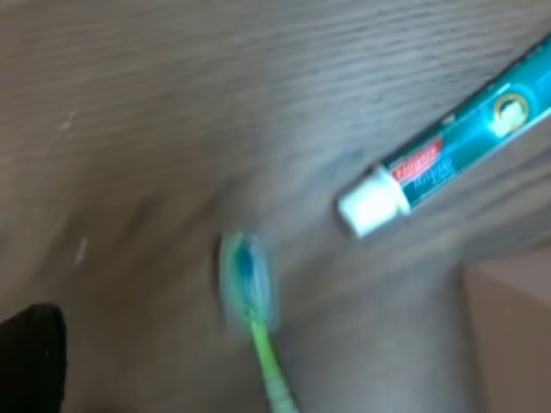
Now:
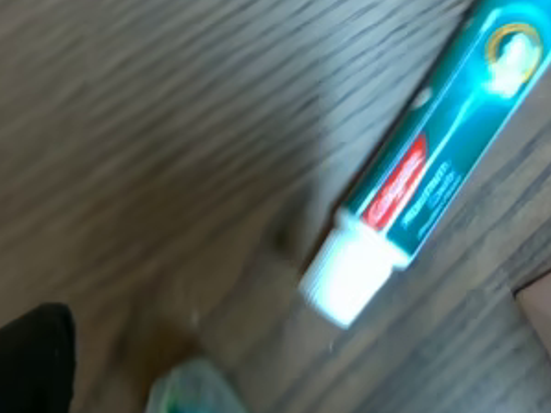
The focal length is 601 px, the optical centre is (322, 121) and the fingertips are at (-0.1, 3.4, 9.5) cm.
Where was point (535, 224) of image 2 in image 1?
[490, 226]
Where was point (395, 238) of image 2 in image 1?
[406, 192]
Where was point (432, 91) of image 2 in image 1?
[455, 117]
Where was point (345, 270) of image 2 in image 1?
[372, 198]
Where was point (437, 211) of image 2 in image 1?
[437, 187]
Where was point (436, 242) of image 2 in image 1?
[424, 212]
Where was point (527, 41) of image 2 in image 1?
[520, 109]
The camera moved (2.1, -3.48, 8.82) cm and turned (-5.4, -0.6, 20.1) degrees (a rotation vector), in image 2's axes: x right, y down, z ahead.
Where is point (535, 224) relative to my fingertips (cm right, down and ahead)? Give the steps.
Same point in image 1: (490, 226)
Lens distortion: small
With the camera's turn undone = (490, 226) rotated by (5.4, 0.6, -20.1) degrees = (511, 105)
Parallax in y = 105 - 224 = -119 px
Pixels from centre = 105 - 121 = -16 px
Depth = (focal length * move down - pixels from centre * move ahead) / parallax = (601 * (-3.48) - (-16) * 8.82) / (-119) = (-2091.48 - (-141.12)) / (-119) = -1950.36 / (-119) = 16.4 cm
Right of the camera = (x - centre x) * depth / focal length = (535 - 322) * 16.4 / 601 = 5.8 cm
Down from the camera = (y - centre y) * depth / focal length = (224 - 121) * 16.4 / 601 = 2.8 cm
From the fingertips = (right, down, depth) - fingertips = (5.8, 2.8, 16.4) - (-0.1, 3.4, 9.5) = (5.9, -0.6, 6.9) cm
Between the fingers? no
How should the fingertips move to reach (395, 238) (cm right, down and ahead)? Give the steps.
Same point in image 1: (406, 192)
Lens distortion: small
With the camera's turn undone = (406, 192) rotated by (5.4, 0.6, -20.1) degrees = (421, 102)
Parallax in y = 102 - 238 = -136 px
Pixels from centre = 102 - 121 = -19 px
Depth = (focal length * move down - pixels from centre * move ahead) / parallax = (601 * (-3.48) - (-19) * 8.82) / (-136) = (-2091.48 - (-167.58)) / (-136) = -1923.9 / (-136) = 14.1 cm
Right of the camera = (x - centre x) * depth / focal length = (395 - 322) * 14.1 / 601 = 1.7 cm
Down from the camera = (y - centre y) * depth / focal length = (238 - 121) * 14.1 / 601 = 2.7 cm
From the fingertips = (right, down, depth) - fingertips = (1.7, 2.7, 14.1) - (-0.1, 3.4, 9.5) = (1.8, -0.7, 4.6) cm
Between the fingers? no
